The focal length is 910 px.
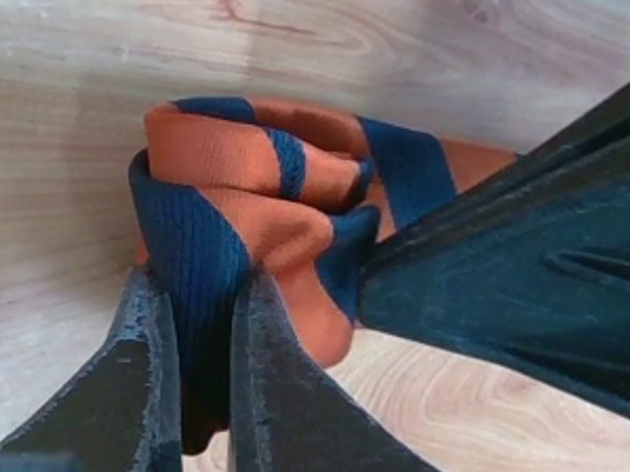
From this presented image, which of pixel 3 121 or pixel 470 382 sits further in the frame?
pixel 470 382

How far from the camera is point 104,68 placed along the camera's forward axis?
16.5cm

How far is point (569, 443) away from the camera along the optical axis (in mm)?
296

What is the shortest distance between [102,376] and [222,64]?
98 millimetres

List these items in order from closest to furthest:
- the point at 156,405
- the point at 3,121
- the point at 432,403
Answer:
1. the point at 156,405
2. the point at 3,121
3. the point at 432,403

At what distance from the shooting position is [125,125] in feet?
0.558

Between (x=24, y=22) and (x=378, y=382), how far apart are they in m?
0.127

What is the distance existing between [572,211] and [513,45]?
92mm

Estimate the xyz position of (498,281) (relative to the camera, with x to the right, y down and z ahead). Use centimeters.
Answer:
(3.2, 0.8, 16.7)

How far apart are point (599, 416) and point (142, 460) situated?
0.254 meters

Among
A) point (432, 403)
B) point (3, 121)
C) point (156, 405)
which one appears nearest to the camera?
point (156, 405)

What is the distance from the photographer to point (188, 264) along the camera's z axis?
12.7cm

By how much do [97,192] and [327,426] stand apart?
97mm

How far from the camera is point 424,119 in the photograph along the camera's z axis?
0.222 meters

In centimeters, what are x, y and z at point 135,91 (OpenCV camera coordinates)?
(-3.4, -2.7, 17.0)

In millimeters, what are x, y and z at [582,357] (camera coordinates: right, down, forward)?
(48, 22, 174)

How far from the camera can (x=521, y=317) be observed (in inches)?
6.73

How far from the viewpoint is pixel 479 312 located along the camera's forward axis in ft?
0.563

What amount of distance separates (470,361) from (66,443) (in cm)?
18.7

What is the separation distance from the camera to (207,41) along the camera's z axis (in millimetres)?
178

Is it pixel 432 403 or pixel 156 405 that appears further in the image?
pixel 432 403

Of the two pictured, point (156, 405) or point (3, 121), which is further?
point (3, 121)

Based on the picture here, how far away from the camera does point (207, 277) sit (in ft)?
0.417
